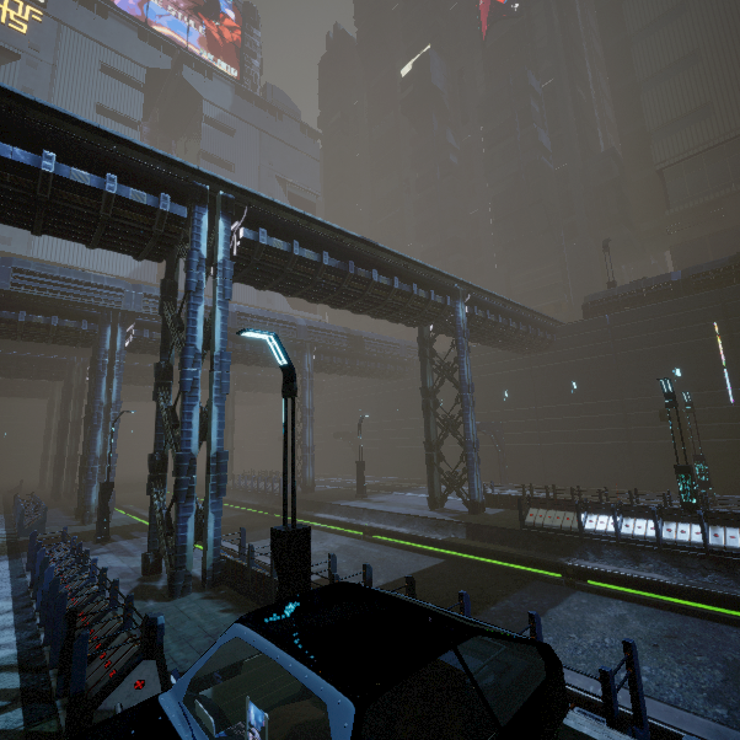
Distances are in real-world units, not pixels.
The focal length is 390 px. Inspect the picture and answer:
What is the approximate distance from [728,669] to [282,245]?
16189 millimetres

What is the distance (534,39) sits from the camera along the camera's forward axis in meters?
50.0

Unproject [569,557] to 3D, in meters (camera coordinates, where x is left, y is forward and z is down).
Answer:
(-7.26, 14.42, 6.81)

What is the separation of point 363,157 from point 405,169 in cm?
1315

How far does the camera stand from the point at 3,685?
22.2ft

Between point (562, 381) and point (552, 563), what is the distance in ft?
63.6

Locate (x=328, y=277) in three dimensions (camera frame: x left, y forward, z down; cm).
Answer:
(167, 1587, -377)

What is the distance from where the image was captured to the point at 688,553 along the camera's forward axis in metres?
12.3

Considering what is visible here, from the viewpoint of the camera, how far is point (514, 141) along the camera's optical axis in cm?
4735

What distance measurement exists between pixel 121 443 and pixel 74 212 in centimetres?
7497

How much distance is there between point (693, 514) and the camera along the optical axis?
14.0m

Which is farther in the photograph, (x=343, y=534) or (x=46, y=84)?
(x=46, y=84)

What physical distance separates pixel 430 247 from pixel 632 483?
132 feet

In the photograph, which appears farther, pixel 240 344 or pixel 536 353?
pixel 536 353

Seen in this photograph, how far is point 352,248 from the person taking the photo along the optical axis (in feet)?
53.3

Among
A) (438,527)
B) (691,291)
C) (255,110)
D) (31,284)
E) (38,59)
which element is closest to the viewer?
(438,527)

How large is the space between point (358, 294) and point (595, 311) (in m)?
20.7

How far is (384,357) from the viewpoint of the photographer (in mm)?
38391

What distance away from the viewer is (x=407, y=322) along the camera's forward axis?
21.9 metres

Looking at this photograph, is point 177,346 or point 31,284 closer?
point 177,346

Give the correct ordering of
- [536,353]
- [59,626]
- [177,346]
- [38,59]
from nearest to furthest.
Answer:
1. [59,626]
2. [177,346]
3. [536,353]
4. [38,59]

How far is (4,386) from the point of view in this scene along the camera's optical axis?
137ft

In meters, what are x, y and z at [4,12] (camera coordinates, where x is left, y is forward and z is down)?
(40.14, 42.51, -39.19)
